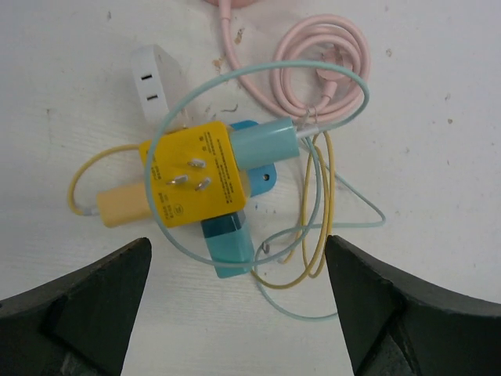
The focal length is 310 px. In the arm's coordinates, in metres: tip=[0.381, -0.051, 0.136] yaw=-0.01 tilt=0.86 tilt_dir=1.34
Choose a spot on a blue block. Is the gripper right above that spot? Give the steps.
Blue block: at (228, 245)
Spot straight below the gripper: (220, 225)
Offset right in the picture ≈ 0.005 m
Offset up in the picture ≈ -0.014 m
Picture right, in the arm's axes = (cos(yaw), sin(yaw)) = (cos(-0.01), sin(-0.01)) = (1.000, -0.010)
Picture up, in the arm's axes = (-sin(yaw), cos(yaw)) = (0.010, 1.000)
Move = offset right · picture right + offset up · picture up = 0.005 · (1.000, -0.010) + (-0.014) · (0.010, 1.000) = (0.005, -0.014) m
Target = tip + move = (0.381, -0.051) + (0.005, -0.014) = (0.386, -0.065) m
Length of the move = √(0.005² + (-0.014)²) = 0.015 m
Lined up (within 0.02 m)? 0.015 < 0.02, so yes
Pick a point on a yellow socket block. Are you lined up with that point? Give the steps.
Yellow socket block: at (192, 178)
Spot straight below the gripper: (220, 225)
Offset right in the picture ≈ -0.019 m
Offset up in the picture ≈ 0.031 m
Picture right, in the arm's axes = (cos(yaw), sin(yaw)) = (cos(-0.01), sin(-0.01)) = (1.000, -0.010)
Picture up, in the arm's axes = (-sin(yaw), cos(yaw)) = (0.010, 1.000)
Move = offset right · picture right + offset up · picture up = -0.019 · (1.000, -0.010) + 0.031 · (0.010, 1.000) = (-0.019, 0.031) m
Target = tip + move = (0.381, -0.051) + (-0.019, 0.031) = (0.362, -0.020) m
Length of the move = √((-0.019)² + 0.031²) = 0.036 m
Lined up (within 0.02 m)? 0.036 ≥ 0.02, so no
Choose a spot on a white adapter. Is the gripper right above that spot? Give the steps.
White adapter: at (157, 82)
Spot straight below the gripper: (220, 225)
Offset right in the picture ≈ -0.041 m
Offset up in the picture ≈ 0.090 m
Picture right, in the arm's axes = (cos(yaw), sin(yaw)) = (cos(-0.01), sin(-0.01)) = (1.000, -0.010)
Picture up, in the arm's axes = (-sin(yaw), cos(yaw)) = (0.010, 1.000)
Move = offset right · picture right + offset up · picture up = -0.041 · (1.000, -0.010) + 0.090 · (0.010, 1.000) = (-0.040, 0.090) m
Target = tip + move = (0.381, -0.051) + (-0.040, 0.090) = (0.341, 0.039) m
Length of the move = √((-0.040)² + 0.090²) = 0.098 m
Lined up (within 0.02 m)? 0.098 ≥ 0.02, so no
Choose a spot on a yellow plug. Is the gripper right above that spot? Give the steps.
Yellow plug: at (121, 205)
Spot straight below the gripper: (220, 225)
Offset right in the picture ≈ -0.066 m
Offset up in the picture ≈ 0.012 m
Picture right, in the arm's axes = (cos(yaw), sin(yaw)) = (cos(-0.01), sin(-0.01)) = (1.000, -0.010)
Picture up, in the arm's axes = (-sin(yaw), cos(yaw)) = (0.010, 1.000)
Move = offset right · picture right + offset up · picture up = -0.066 · (1.000, -0.010) + 0.012 · (0.010, 1.000) = (-0.066, 0.013) m
Target = tip + move = (0.381, -0.051) + (-0.066, 0.013) = (0.315, -0.038) m
Length of the move = √((-0.066)² + 0.013²) = 0.067 m
Lined up (within 0.02 m)? 0.067 ≥ 0.02, so no
